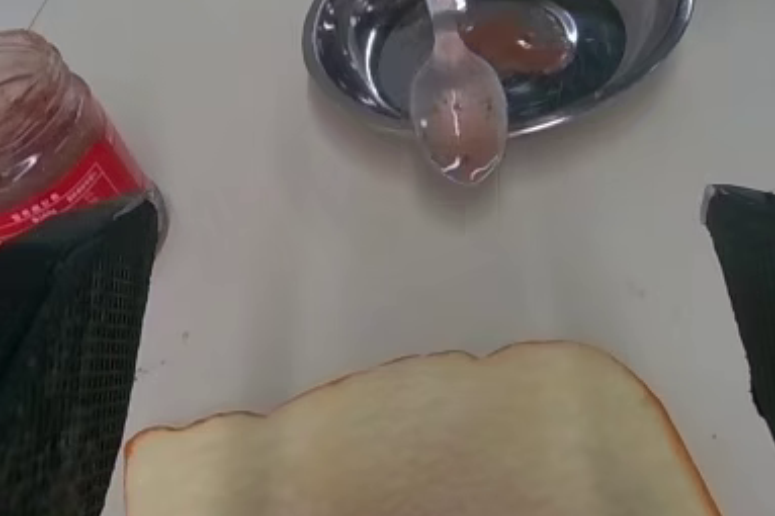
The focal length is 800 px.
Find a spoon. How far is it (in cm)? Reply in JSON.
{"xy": [456, 94], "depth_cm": 23.7}
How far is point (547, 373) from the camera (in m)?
0.196
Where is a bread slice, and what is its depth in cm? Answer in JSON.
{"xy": [519, 484], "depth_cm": 17.9}
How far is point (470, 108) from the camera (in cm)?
23.6
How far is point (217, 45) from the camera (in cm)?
35.1
